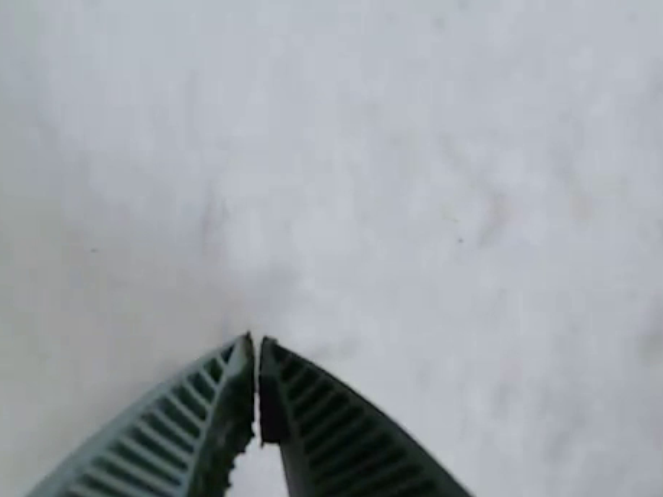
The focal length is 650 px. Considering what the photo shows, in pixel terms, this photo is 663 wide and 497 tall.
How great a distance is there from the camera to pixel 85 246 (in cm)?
14.3

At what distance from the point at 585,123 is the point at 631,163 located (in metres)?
0.01

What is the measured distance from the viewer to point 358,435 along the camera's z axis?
0.331 feet

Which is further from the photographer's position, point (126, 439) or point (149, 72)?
point (149, 72)

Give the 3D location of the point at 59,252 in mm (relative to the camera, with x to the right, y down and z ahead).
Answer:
(-61, 1, 143)

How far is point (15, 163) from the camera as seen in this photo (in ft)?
0.46

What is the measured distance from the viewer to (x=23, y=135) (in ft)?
0.46

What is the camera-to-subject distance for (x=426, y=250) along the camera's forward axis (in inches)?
5.67

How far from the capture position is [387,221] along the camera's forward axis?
5.65 inches

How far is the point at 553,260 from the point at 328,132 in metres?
0.06

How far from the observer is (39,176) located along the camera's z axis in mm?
142

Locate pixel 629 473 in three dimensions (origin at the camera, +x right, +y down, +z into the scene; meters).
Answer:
(0.064, 0.049, 0.147)

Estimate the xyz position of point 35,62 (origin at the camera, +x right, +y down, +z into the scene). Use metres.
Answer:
(-0.065, -0.041, 0.140)

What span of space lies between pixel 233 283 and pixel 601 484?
0.09 metres

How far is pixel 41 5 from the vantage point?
0.14 meters

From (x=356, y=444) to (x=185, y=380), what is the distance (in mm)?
31

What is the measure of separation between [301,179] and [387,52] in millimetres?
33

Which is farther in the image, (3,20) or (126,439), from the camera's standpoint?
(3,20)

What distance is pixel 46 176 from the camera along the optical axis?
142 mm

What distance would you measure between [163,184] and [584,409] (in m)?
0.10
